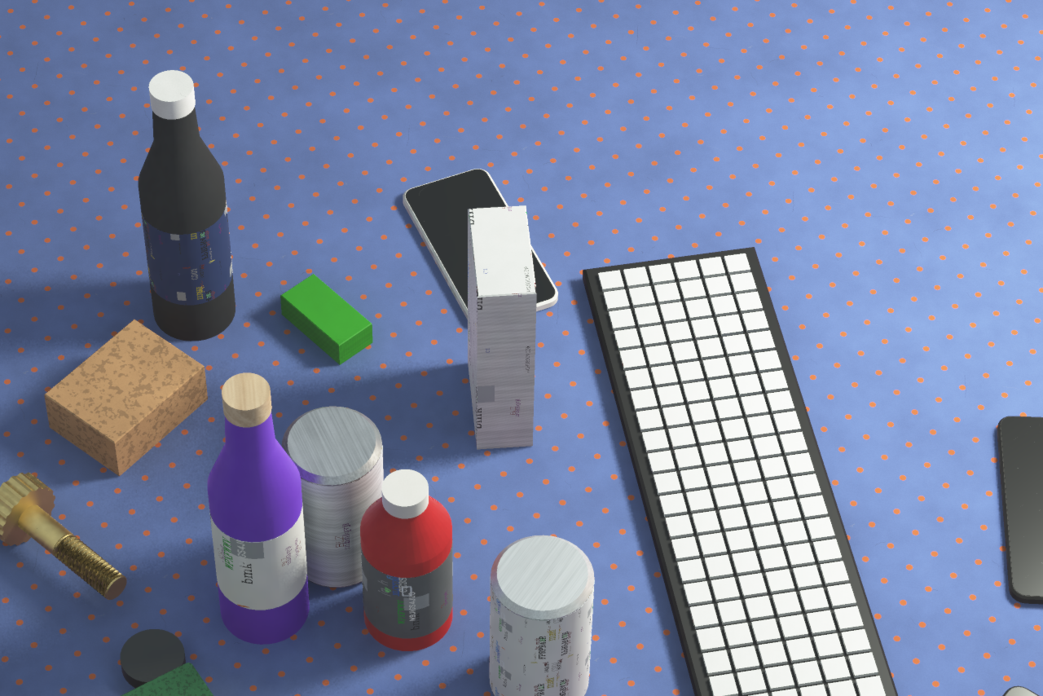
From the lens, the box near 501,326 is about 2.05 m away.
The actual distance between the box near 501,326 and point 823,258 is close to 0.33 m.
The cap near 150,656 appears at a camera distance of 2.02 m.
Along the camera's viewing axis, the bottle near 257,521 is 1.94 m out.
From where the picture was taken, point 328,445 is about 2.00 m away.
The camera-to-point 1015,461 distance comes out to 2.14 m.
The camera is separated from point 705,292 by 2.23 m.
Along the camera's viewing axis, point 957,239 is 2.29 m out.
